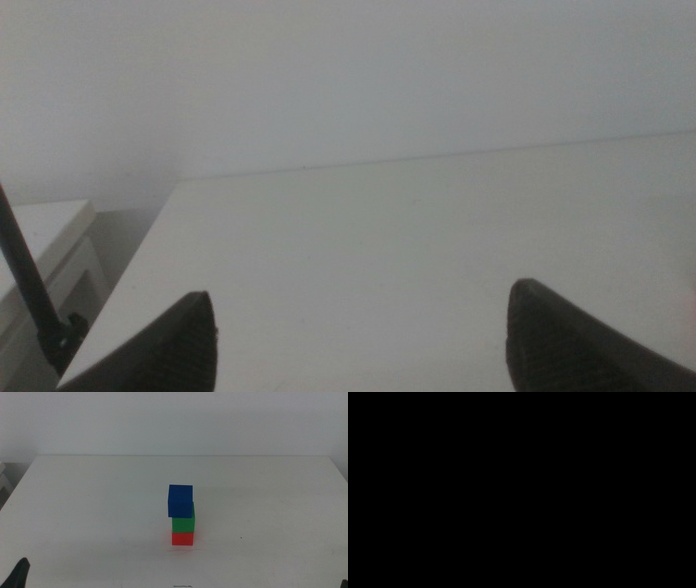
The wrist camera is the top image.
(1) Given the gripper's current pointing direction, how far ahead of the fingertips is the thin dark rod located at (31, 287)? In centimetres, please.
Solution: about 25.8 centimetres
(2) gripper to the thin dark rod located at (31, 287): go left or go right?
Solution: left
